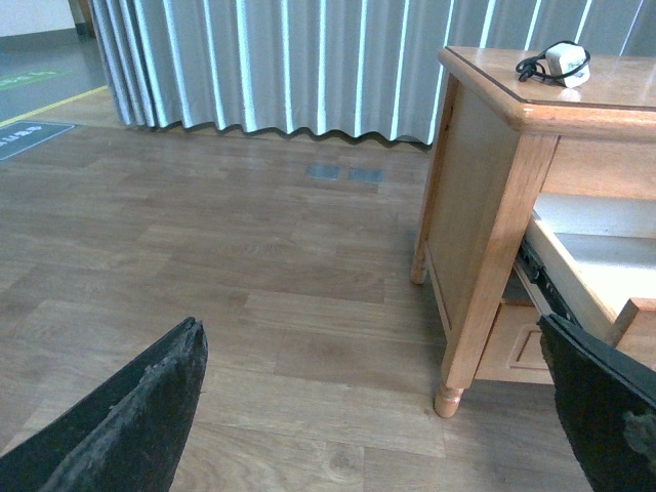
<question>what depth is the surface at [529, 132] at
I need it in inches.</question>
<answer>15.2</answer>
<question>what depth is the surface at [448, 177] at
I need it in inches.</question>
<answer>28.2</answer>
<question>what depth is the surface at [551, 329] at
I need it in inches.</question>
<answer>3.6</answer>
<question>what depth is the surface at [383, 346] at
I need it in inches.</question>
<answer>32.0</answer>
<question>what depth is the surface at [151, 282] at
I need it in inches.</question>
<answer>38.1</answer>
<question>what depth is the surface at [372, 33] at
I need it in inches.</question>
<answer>64.0</answer>
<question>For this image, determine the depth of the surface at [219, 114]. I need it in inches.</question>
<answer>73.5</answer>
